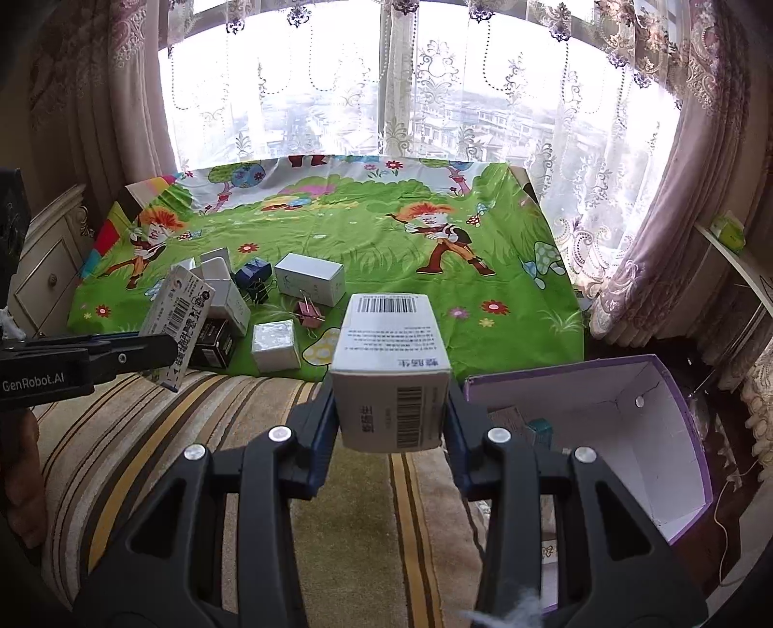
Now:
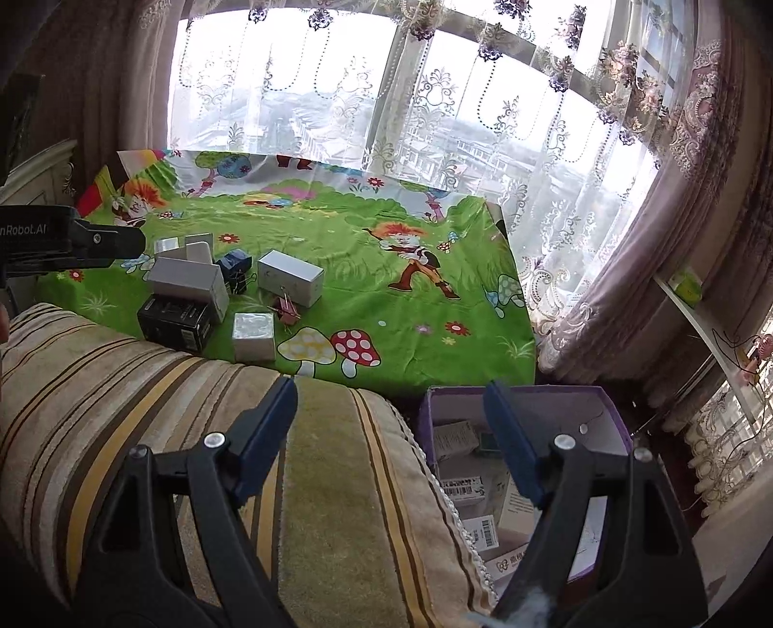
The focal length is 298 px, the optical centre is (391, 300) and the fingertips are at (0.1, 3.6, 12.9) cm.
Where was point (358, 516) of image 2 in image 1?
[370, 545]
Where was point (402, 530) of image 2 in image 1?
[420, 558]
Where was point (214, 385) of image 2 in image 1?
[228, 406]
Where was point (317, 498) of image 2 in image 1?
[326, 528]
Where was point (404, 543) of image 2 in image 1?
[421, 573]
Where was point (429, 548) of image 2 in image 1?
[452, 577]
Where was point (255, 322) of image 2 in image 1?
[274, 331]
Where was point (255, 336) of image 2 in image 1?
[275, 346]
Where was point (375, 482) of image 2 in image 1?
[394, 504]
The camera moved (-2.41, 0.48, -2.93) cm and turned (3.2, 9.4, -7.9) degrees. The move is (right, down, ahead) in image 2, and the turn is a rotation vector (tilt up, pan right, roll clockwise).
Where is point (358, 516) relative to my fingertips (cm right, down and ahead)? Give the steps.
In image 1: (370, 545)
Lens distortion: too large to triangulate
Depth ≈ 11.9 cm
Right of the camera ≈ -1.6 cm
Down from the camera ≈ 10.8 cm
From the fingertips = (right, down, depth) - fingertips = (-1.6, 10.8, 11.9) - (0.1, 3.6, 12.9) = (-1.7, 7.2, -1.0) cm
Between the fingers? no
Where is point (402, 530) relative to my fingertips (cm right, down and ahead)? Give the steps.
In image 1: (420, 558)
Lens distortion: large, but it mostly cancels out here
Corrected for the turn = (420, 558) rotated by (-3.2, -9.4, 7.9) degrees = (332, 589)
Parallax in x = 332 - 402 = -70 px
Pixels from centre = 332 - 391 = -59 px
Depth = (focal length × move right - pixels from centre × move ahead) / parallax = (298 × (-2.41) - (-59) × (-2.93)) / (-70) = (-718.18 - 172.87) / (-70) = -891.05 / (-70) = 12.7 cm
Right of the camera ≈ 0.6 cm
Down from the camera ≈ 12.6 cm
From the fingertips = (right, down, depth) - fingertips = (0.6, 12.6, 12.7) - (0.1, 3.6, 12.9) = (0.5, 9.0, -0.2) cm
Between the fingers? no
